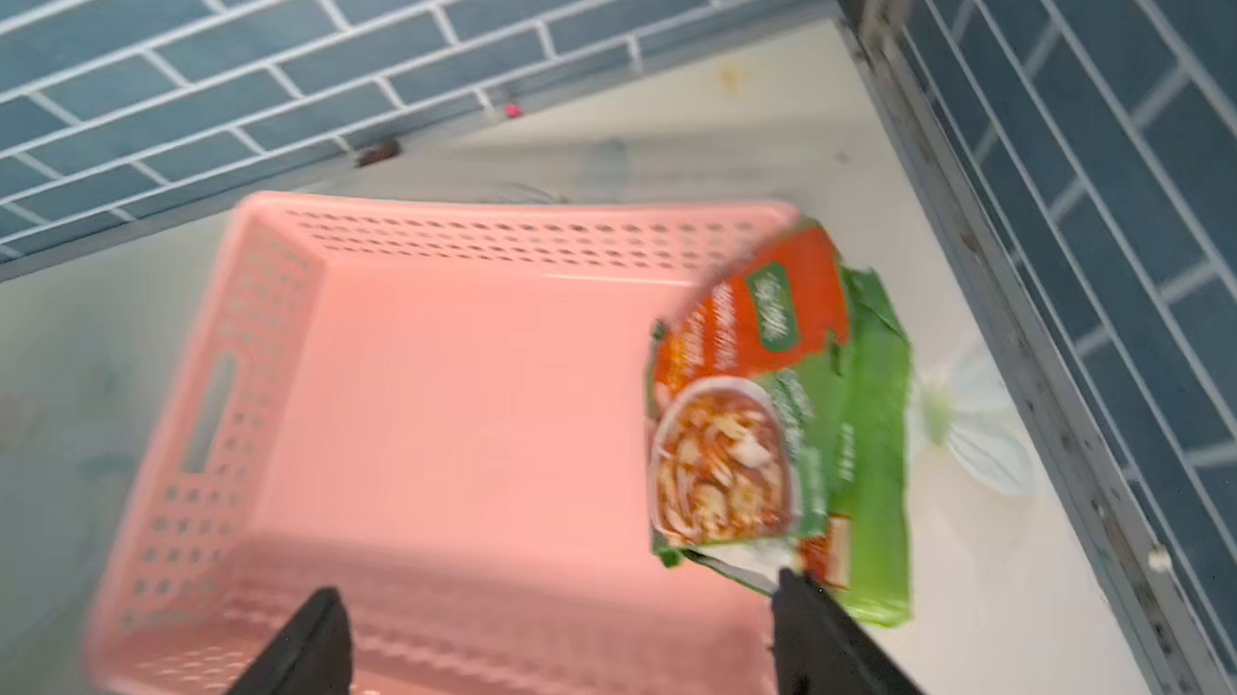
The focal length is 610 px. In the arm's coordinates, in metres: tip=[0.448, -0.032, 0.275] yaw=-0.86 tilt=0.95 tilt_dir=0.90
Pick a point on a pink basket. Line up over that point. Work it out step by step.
Pink basket: pixel (440, 412)
Where the gripper would land: (673, 594)
Error right in the picture ≈ -0.139 m
Error up in the picture ≈ 0.096 m
Picture right, in the arm's axes = (cos(yaw), sin(yaw)) = (cos(-0.86), sin(-0.86)) = (0.652, -0.758)
Picture up, in the arm's axes = (-sin(yaw), cos(yaw)) = (0.758, 0.652)
Move = error right × picture right + error up × picture up = -0.139 × (0.652, -0.758) + 0.096 × (0.758, 0.652) = (-0.018, 0.168) m
Goal = tip + move = (0.448, -0.032) + (-0.018, 0.168) = (0.430, 0.136) m
Distance to move = √((-0.018)² + 0.168²) = 0.169 m
Lined up already (within 0.02 m)? 0.169 ≥ 0.02, so no
